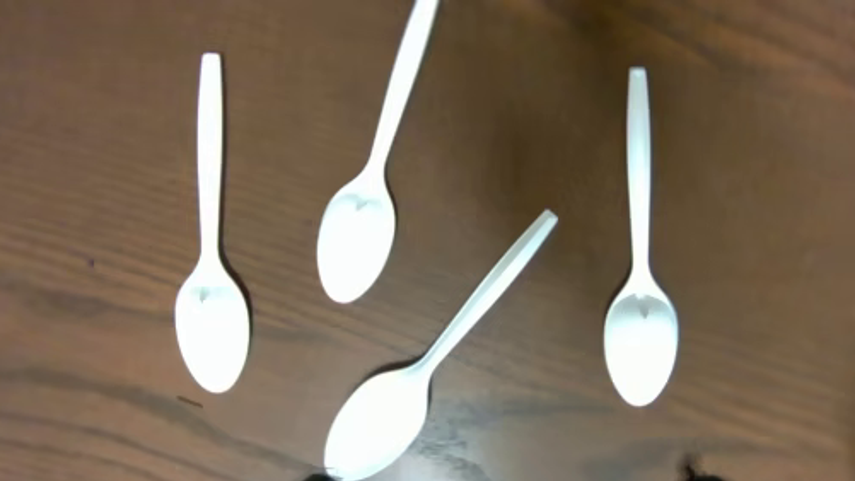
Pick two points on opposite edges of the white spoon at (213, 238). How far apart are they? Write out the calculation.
Real size ≈ 17.1 cm
Opposite edges: (213, 53), (213, 391)
Size in pixels = 391 − 53 = 338 px
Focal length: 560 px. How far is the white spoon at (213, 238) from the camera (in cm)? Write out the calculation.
Distance = focal length × real size ÷ size in pixels = 560 × 17.1 ÷ 338 = 28.3 cm
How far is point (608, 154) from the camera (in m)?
0.280
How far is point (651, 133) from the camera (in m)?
0.280
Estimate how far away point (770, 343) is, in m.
0.286
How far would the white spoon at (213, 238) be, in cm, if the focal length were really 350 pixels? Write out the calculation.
Distance = focal length × real size ÷ size in pixels = 350 × 17.1 ÷ 338 = 17.7 cm
